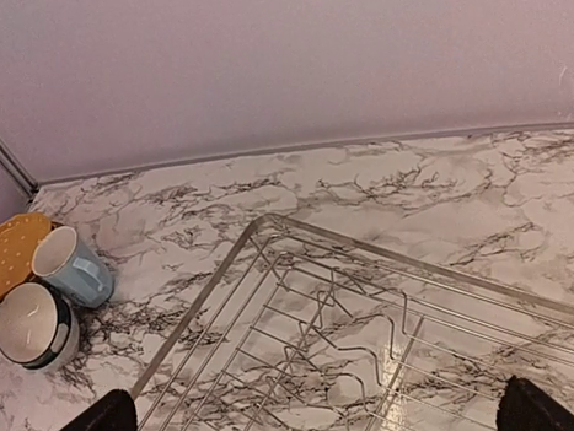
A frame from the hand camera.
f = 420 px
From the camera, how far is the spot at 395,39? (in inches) around 21 inches
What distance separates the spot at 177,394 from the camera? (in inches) around 18 inches
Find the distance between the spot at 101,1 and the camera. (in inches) around 21 inches
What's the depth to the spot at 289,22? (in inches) around 21 inches
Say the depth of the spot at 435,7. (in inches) around 19 inches
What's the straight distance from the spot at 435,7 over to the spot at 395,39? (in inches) around 3 inches
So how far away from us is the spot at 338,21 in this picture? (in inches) around 20 inches
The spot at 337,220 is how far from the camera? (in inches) around 22 inches
